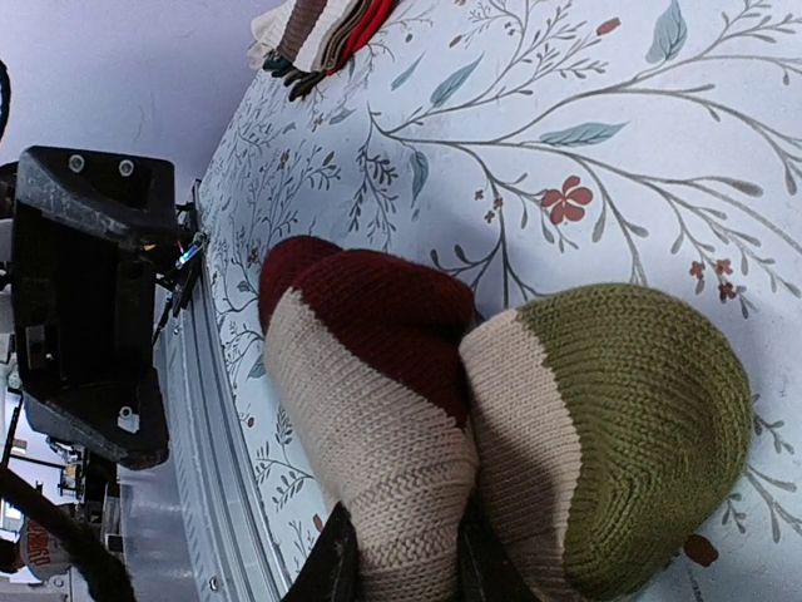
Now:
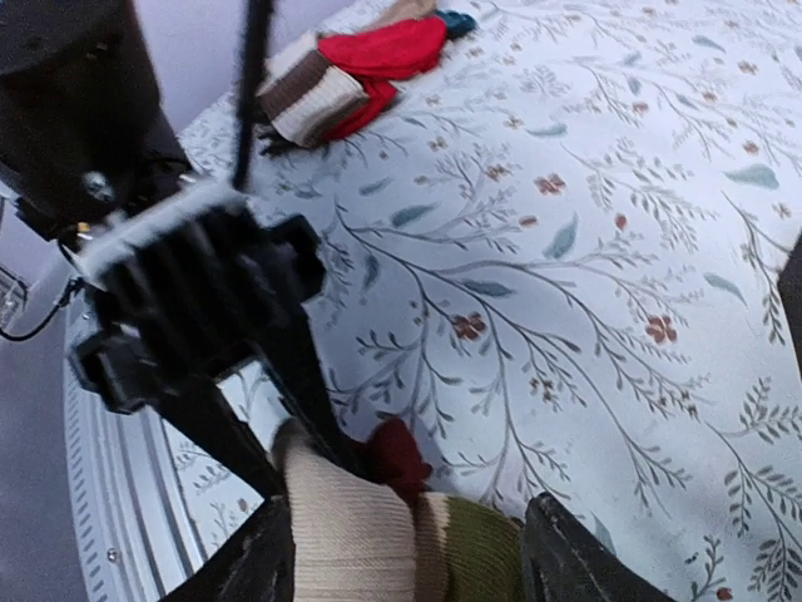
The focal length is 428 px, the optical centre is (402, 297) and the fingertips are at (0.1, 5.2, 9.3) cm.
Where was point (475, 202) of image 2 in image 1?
[530, 34]
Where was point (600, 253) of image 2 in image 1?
[734, 34]
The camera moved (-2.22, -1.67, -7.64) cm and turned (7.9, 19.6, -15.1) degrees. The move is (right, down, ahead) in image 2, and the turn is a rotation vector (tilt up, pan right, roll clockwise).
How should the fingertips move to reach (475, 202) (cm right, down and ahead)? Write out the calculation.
Match in image 1: (530, 34)
Lens distortion: too large to triangulate
Depth ≈ 23.9 cm
Right of the camera ≈ 4.2 cm
Down from the camera ≈ -5.4 cm
From the fingertips = (right, down, depth) − fingertips = (4.2, -5.4, 23.9) − (0.1, 5.2, 9.3) = (4.1, -10.6, 14.6) cm
Is that point where the fingertips would close? no
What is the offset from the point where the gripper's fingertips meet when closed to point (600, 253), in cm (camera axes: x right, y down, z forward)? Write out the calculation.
Match in image 1: (734, 34)
Lens distortion: too large to triangulate
Depth ≈ 18.9 cm
Right of the camera ≈ 9.5 cm
Down from the camera ≈ -2.1 cm
From the fingertips = (right, down, depth) − fingertips = (9.5, -2.1, 18.9) − (0.1, 5.2, 9.3) = (9.4, -7.3, 9.6) cm
Is that point where the fingertips would close? no
